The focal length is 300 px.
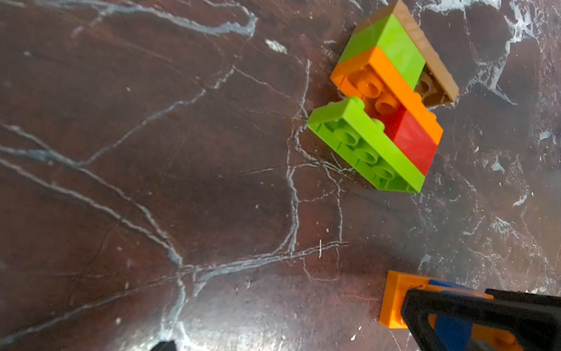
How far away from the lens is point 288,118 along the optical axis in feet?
0.49

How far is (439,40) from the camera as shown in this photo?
8.06 inches

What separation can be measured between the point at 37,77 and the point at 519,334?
18.4 centimetres

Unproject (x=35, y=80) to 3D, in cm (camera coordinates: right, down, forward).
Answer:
(-7.8, -2.8, 10.8)

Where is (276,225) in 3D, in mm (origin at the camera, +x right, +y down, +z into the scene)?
(-1, 23, 147)

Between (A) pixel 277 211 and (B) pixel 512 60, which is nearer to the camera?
(A) pixel 277 211

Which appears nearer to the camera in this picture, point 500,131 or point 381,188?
point 381,188

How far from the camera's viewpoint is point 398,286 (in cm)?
17.6

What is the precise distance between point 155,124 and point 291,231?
0.08 metres

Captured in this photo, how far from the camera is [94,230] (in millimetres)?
115

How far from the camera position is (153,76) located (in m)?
0.12

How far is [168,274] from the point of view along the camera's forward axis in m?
0.13

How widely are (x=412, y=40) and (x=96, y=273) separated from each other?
167 mm

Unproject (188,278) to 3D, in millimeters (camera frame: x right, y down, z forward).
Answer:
(-37, 41, 129)

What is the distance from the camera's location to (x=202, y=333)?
0.13 m

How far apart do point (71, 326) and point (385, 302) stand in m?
0.16

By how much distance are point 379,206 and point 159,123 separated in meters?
0.13

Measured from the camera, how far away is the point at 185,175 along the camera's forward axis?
128 mm

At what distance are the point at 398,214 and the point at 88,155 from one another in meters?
0.17

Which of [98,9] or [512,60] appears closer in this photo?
[98,9]

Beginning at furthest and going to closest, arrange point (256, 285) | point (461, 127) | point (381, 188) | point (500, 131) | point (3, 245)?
1. point (500, 131)
2. point (461, 127)
3. point (381, 188)
4. point (256, 285)
5. point (3, 245)

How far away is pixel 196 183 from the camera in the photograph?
13.0cm

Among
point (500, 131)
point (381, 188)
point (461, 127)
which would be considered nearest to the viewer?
point (381, 188)
